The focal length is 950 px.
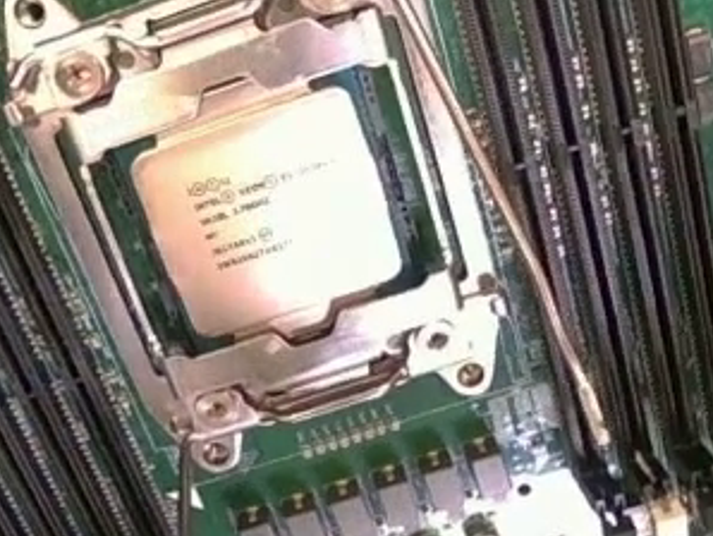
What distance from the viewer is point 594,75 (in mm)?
178

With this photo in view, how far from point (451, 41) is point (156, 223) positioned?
0.205ft

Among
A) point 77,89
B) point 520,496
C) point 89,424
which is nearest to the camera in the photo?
point 77,89

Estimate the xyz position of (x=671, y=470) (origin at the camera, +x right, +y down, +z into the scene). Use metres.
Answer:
(0.067, 0.044, 0.203)

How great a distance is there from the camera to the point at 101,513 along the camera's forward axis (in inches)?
7.68

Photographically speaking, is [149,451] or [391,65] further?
[149,451]

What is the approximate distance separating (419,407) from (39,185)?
0.089 meters

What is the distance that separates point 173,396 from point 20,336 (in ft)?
0.107

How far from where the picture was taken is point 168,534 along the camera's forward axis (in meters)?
0.199

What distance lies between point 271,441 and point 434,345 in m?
0.041

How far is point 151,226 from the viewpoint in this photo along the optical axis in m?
0.173

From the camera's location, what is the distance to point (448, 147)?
180mm

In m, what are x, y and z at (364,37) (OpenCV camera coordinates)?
(0.001, -0.040, 0.167)

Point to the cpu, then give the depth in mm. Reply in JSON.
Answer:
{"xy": [266, 214], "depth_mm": 174}

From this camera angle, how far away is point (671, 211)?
0.189 meters

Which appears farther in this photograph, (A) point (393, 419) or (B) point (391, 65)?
(A) point (393, 419)

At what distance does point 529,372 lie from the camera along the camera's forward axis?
0.655ft

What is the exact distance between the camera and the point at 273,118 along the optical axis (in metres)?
0.169
